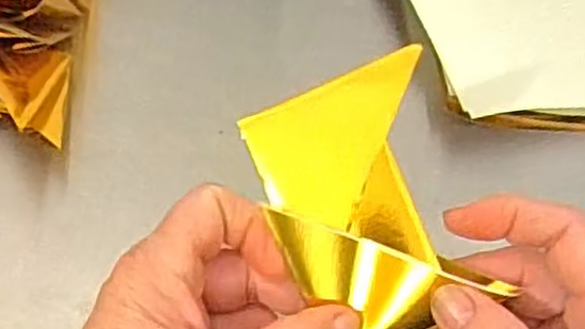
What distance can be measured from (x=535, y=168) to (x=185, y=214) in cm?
23.3

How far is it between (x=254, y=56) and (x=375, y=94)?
17.0 cm

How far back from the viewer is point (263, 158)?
0.958 ft

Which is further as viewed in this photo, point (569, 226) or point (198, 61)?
point (198, 61)

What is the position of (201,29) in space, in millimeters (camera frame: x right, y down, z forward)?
(-54, -81, 453)

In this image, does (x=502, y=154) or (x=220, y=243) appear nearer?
(x=220, y=243)

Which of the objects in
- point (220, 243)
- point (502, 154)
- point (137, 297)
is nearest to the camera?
point (137, 297)

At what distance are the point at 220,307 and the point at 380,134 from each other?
0.089 meters

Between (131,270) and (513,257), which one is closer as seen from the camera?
(131,270)

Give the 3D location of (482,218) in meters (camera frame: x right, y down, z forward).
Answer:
(0.071, 0.020, 0.283)

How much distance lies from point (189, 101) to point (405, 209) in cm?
17.8

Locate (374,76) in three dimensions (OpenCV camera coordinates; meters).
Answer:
(0.031, -0.034, 0.289)

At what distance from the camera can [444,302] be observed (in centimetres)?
26.1

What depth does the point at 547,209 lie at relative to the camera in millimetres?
276

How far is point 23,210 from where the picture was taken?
1.218 ft

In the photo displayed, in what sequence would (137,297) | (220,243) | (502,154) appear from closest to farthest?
(137,297) → (220,243) → (502,154)

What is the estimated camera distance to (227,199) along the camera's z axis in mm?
284

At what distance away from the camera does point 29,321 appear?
1.094 ft

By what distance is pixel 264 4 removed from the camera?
1.555 feet

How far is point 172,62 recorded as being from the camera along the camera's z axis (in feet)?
1.429

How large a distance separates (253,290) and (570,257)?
0.117 metres

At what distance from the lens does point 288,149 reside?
0.292 m

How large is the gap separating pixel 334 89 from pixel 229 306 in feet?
0.303
